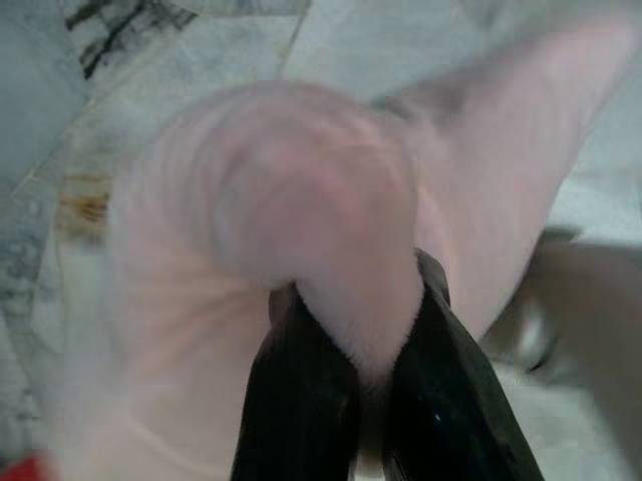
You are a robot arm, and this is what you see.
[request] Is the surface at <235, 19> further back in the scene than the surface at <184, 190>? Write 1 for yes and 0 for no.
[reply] 1
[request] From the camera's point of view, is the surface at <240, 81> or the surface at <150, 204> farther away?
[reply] The surface at <240, 81>.
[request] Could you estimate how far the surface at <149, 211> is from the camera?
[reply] 100 millimetres.
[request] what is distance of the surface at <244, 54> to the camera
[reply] 684 millimetres.
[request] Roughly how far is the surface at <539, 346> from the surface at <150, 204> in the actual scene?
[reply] 234 millimetres.
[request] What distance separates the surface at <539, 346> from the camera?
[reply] 242 millimetres.
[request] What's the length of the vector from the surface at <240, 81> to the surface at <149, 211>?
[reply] 654 millimetres.
